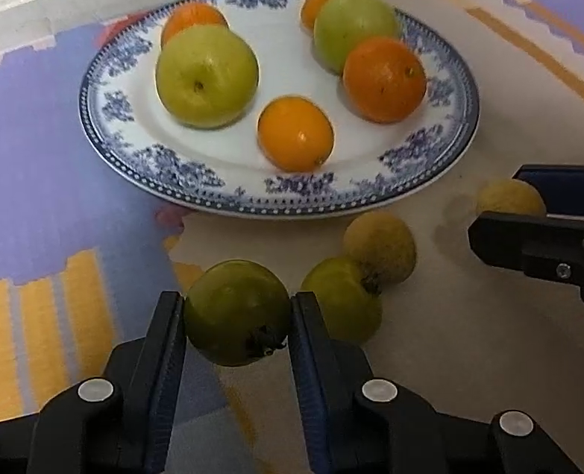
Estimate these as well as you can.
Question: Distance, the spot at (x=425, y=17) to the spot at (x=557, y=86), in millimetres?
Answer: Around 111 millimetres, point to point.

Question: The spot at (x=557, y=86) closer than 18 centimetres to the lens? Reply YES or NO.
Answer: NO

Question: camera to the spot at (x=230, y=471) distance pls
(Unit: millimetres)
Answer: The camera is 127 millimetres from the spot at (x=230, y=471).

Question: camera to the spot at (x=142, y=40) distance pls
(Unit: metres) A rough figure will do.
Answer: 0.26 metres or so.

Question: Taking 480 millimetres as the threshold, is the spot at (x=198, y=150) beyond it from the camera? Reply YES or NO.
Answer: NO

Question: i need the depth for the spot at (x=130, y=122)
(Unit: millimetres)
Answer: Maybe 207 millimetres.

